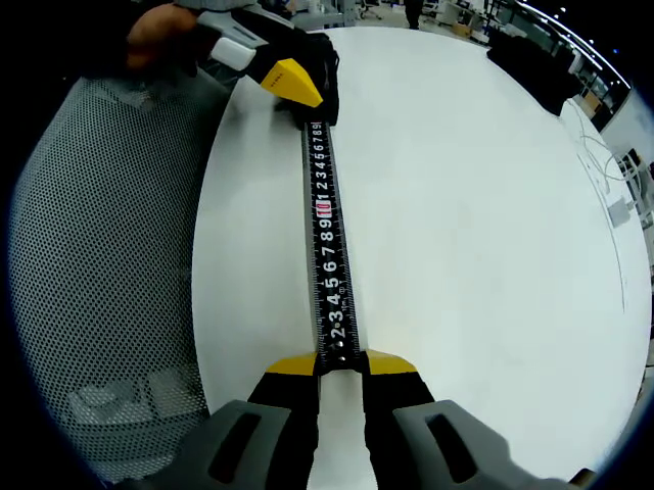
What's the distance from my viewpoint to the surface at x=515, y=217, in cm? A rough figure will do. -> Approx. 14 cm.
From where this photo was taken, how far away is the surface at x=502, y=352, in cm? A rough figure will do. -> Approx. 11 cm.
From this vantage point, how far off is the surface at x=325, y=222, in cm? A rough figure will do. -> Approx. 14 cm.
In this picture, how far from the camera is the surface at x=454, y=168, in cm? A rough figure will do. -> Approx. 16 cm.
